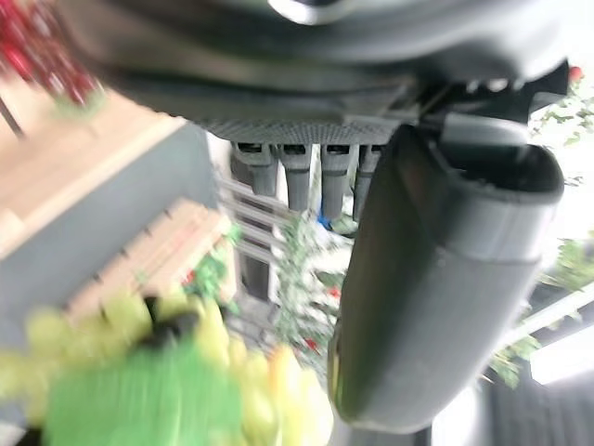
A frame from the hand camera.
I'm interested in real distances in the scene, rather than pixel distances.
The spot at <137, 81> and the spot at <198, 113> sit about 0.012 m from each other.
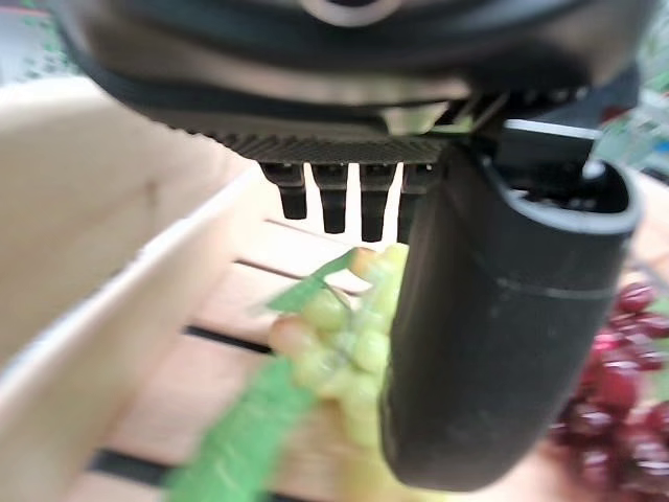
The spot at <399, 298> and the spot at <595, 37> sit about 0.054 m from each other.
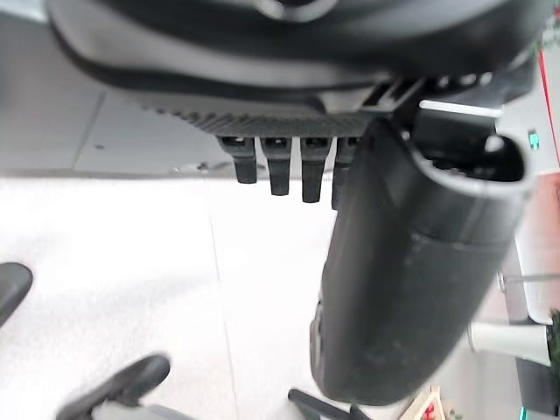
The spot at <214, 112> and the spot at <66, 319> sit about 0.579 m from each other.
